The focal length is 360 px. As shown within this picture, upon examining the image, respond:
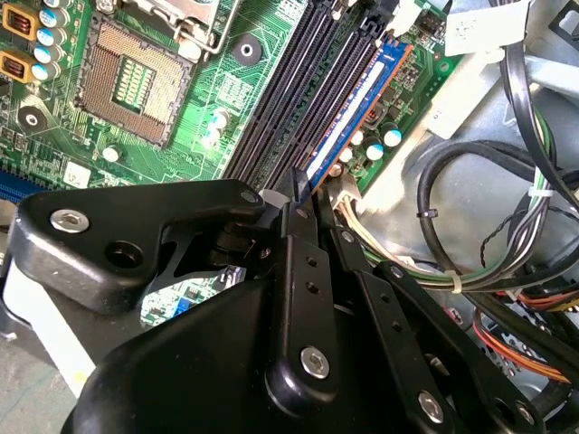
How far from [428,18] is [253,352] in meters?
0.142

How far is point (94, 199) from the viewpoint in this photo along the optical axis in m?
0.079

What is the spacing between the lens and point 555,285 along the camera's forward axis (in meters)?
0.171

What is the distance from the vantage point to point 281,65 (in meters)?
0.150

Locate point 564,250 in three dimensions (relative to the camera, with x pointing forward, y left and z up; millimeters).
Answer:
(214, -167, -20)

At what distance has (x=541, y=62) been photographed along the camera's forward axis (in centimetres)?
12.3

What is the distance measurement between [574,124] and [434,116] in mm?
67

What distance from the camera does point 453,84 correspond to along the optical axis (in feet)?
0.523

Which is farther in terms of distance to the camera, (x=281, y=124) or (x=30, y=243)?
(x=281, y=124)

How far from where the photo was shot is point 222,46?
0.149 meters

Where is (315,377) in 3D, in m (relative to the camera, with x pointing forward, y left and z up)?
(0.063, -0.005, -0.028)

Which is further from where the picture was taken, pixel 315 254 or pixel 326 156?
pixel 326 156

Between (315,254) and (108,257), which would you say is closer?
(108,257)

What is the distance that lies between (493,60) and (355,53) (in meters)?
0.052

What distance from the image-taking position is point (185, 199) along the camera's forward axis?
0.097 meters

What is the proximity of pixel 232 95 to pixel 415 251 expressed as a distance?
0.456 feet

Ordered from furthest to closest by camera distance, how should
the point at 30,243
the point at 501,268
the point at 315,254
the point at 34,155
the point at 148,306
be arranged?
the point at 148,306
the point at 34,155
the point at 501,268
the point at 315,254
the point at 30,243

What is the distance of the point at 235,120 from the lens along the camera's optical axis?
165mm

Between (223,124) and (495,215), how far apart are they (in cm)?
15.6

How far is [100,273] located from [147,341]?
1.6 cm

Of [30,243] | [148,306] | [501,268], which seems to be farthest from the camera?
[148,306]

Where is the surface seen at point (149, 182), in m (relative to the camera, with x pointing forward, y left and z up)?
(0.183, 0.071, 0.018)

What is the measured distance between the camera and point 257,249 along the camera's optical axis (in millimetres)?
115
